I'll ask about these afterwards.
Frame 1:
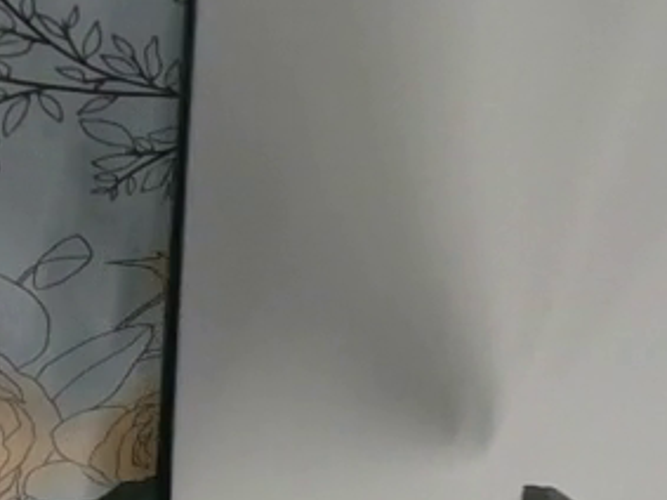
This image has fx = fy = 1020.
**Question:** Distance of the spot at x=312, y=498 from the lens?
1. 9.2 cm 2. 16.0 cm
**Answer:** 2

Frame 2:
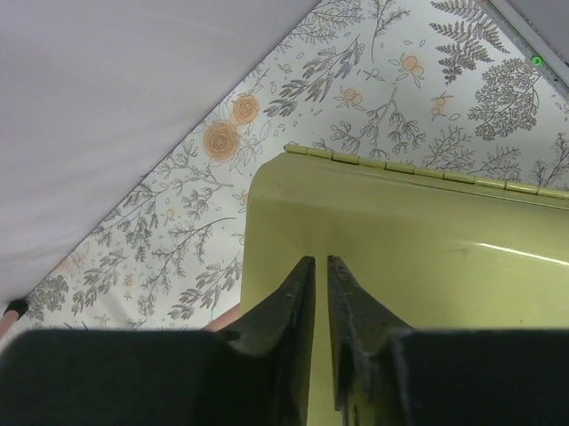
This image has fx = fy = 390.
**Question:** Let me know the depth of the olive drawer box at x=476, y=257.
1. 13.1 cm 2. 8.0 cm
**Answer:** 1

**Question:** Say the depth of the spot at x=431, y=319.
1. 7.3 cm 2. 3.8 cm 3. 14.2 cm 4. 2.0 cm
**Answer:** 3

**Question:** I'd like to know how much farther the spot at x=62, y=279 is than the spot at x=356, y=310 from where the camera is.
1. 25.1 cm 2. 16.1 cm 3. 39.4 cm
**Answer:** 3

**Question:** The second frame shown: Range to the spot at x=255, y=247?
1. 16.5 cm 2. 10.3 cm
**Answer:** 1

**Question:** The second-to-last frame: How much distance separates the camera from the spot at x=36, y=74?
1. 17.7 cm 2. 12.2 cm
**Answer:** 2

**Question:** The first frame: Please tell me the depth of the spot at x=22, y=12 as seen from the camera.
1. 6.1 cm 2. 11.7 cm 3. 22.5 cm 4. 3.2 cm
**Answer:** 2

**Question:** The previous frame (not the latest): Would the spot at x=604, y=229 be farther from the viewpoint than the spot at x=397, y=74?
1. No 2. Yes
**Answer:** 2

